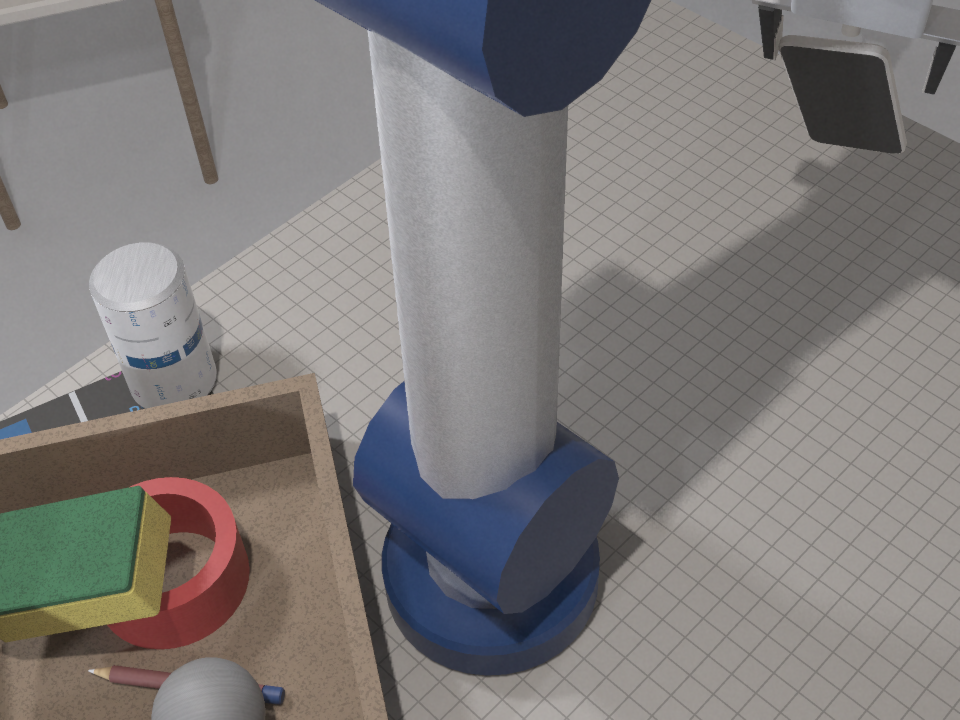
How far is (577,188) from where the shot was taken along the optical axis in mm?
1098

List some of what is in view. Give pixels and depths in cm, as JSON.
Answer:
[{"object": "can", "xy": [153, 324], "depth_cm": 87.8}]

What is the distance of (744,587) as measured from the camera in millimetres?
843

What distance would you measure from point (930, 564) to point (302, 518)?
0.427m

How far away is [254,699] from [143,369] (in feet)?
0.900

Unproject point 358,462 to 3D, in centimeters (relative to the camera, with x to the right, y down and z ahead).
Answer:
(-7.2, 6.1, 75.2)

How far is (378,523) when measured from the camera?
887 millimetres

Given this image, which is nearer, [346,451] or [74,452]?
[74,452]

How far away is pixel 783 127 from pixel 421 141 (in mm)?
692

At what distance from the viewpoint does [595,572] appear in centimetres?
81.7

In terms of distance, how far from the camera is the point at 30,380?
7.111ft

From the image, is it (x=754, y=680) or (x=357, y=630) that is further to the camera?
(x=754, y=680)

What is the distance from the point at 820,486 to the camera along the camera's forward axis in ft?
2.925

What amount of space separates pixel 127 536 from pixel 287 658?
0.135 meters

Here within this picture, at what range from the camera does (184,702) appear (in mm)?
733

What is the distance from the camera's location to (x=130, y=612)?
767mm

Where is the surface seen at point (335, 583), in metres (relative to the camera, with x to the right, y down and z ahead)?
(-0.097, 0.150, 0.854)

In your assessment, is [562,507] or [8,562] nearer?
[562,507]
